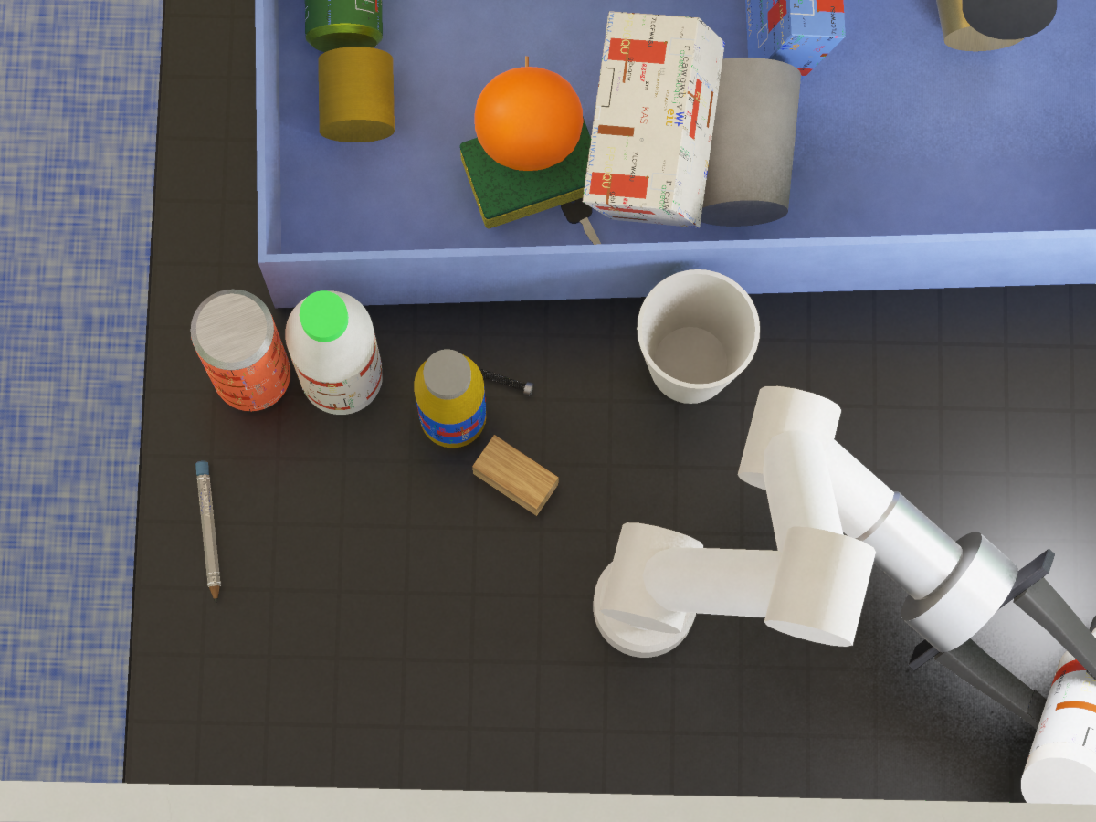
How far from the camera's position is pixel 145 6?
2.857m

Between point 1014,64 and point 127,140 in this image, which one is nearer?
point 1014,64

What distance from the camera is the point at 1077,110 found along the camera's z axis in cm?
196.9

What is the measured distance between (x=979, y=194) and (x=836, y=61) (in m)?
0.137

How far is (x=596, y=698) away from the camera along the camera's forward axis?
6.183 feet

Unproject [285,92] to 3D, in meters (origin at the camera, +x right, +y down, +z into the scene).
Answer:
(-0.183, -0.221, 1.969)

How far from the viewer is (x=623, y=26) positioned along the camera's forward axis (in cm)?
182.9

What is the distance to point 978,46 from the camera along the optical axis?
1.954 meters

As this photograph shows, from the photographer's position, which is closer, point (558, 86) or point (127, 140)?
point (558, 86)

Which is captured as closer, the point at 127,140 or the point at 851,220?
the point at 851,220

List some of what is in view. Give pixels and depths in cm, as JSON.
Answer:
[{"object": "cylinder", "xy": [356, 94], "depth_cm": 191.5}, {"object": "bottle", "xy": [334, 352], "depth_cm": 179.0}]

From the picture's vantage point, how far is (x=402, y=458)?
6.293 feet

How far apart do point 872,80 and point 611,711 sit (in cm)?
47.6

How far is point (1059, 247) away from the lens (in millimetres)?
1851

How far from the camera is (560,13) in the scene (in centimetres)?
198.2

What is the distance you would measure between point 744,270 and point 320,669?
1.274 ft

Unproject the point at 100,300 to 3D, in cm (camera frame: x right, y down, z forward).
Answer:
(-44.1, -10.9, 279.2)

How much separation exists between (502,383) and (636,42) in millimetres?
255
